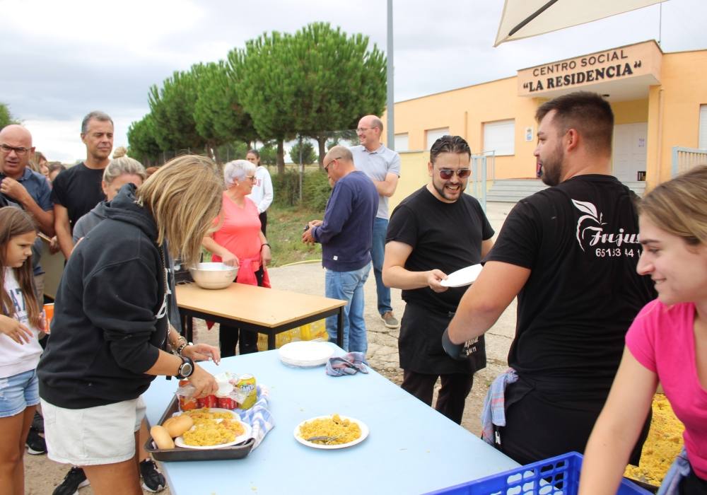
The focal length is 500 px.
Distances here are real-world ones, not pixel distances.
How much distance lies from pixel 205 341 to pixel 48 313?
8.34 feet

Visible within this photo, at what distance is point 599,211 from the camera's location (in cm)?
152

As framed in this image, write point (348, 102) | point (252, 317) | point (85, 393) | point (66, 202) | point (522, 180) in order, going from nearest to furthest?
point (85, 393) → point (252, 317) → point (66, 202) → point (348, 102) → point (522, 180)

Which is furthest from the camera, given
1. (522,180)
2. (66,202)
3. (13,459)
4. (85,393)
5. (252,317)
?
(522,180)

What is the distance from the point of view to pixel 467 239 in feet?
8.66

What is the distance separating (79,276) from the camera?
160 cm

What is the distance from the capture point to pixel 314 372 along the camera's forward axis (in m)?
2.24

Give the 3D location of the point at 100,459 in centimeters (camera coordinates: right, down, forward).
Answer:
(-85, 71, 166)

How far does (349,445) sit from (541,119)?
1.29 metres

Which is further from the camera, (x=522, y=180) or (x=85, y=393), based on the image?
(x=522, y=180)

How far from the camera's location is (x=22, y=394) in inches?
89.2

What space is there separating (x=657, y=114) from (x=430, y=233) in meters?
16.7

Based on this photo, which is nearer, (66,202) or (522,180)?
(66,202)

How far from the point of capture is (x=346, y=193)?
405 centimetres

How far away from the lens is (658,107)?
15.8 metres

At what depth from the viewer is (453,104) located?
854 inches

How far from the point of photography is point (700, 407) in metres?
1.09

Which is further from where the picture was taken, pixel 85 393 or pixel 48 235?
pixel 48 235

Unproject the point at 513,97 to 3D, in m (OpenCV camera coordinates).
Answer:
(6.28, -5.89, 19.48)

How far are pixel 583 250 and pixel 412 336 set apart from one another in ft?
3.88

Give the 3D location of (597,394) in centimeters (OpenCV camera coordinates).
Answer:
(74, 45, 151)

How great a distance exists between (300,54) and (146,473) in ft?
43.3

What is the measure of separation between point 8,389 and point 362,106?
43.1ft
